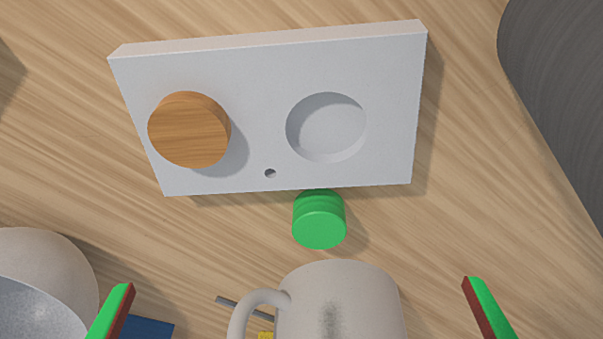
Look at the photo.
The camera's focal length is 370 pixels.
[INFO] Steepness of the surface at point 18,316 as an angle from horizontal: 65°
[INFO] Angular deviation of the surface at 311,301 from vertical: 0°
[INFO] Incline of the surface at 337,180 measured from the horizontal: 0°
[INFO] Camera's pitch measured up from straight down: 38°
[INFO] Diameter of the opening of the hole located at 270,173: 0.6 centimetres
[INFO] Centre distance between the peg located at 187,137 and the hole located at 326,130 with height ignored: 6.0 centimetres
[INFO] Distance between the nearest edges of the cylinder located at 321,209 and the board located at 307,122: 1.2 centimetres
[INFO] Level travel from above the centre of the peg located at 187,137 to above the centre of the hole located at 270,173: 4.3 centimetres
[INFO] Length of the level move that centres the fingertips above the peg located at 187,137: 5.0 centimetres
